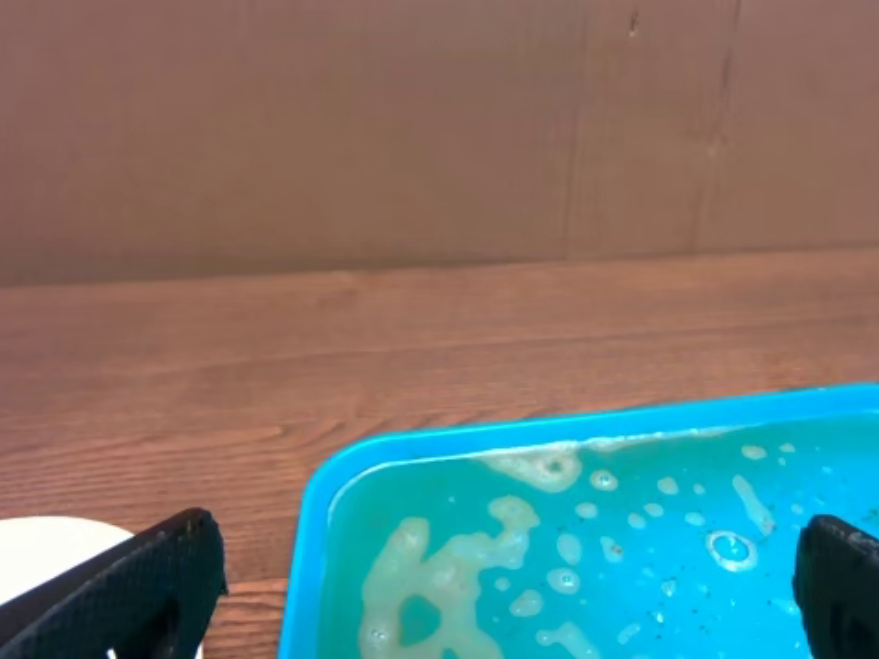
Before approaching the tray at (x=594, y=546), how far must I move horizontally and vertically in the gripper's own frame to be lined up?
4.3 centimeters right, 15.9 centimeters down
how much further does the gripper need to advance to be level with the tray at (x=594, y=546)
15.2 centimeters
